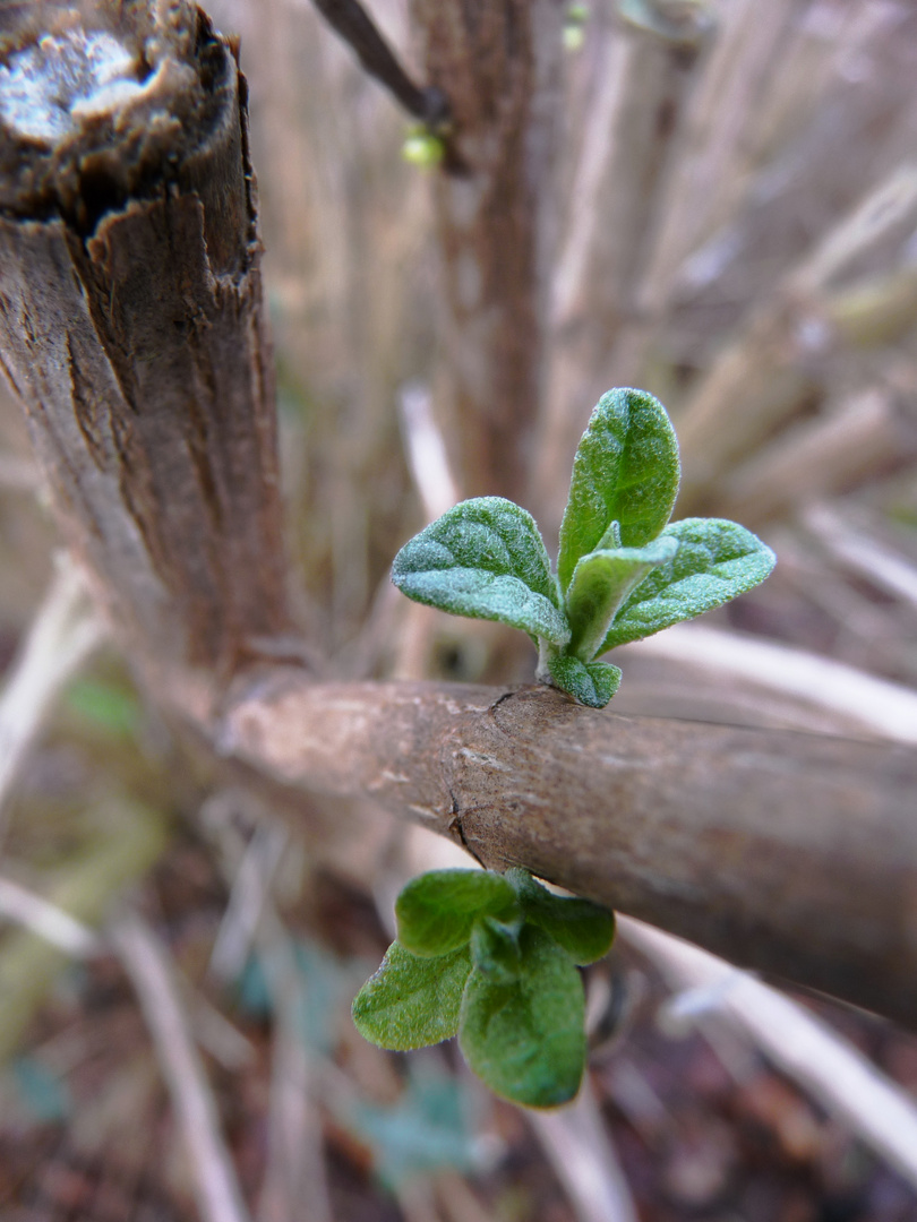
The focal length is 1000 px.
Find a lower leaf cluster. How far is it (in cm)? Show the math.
Position in the image: (490, 979)
Opposite edges: (397, 928), (583, 1033)
Size in pixels = √((583 − 397)² + (1033 − 928)²) = 214 px
Real size ≈ 1.4 cm
Distance from the camera = focal length × real size / size in pixels = 1000 × 1.4 / 214 = 6.5 cm
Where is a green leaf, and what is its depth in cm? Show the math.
Position in the image: (619, 478)
Opposite edges: (565, 591), (651, 395)
Size in pixels = √((651 − 565)² + (591 − 395)²) = 214 px
Real size ≈ 1.6 cm
Distance from the camera = focal length × real size / size in pixels = 1000 × 1.6 / 214 = 7.5 cm
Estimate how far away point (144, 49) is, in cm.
6.2
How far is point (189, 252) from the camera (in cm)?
6.6
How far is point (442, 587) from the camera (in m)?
0.066
